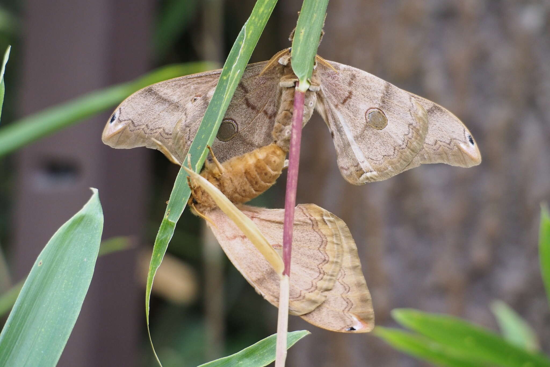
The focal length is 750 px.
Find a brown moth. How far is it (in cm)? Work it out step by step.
Location: (336, 96)
Opposite edges: (119, 107), (471, 134)
Size in the image = sqrt((471 - 119)^2 + (134 - 107)^2) = 353 px
Real size ≈ 12.7 cm
Distance = focal length * real size / size in the image = 750 * 12.7 / 353 = 27.0 cm
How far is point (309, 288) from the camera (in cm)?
24.6
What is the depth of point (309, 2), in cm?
22.0
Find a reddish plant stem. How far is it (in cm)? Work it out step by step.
Location: (292, 178)
Opposite edges: (284, 274), (297, 82)
Size in the image = sqrt((297 - 284)^2 + (274 - 82)^2) = 192 px
Real size ≈ 5.4 cm
Distance = focal length * real size / size in the image = 750 * 5.4 / 192 = 21.1 cm
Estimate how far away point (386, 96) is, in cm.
26.7
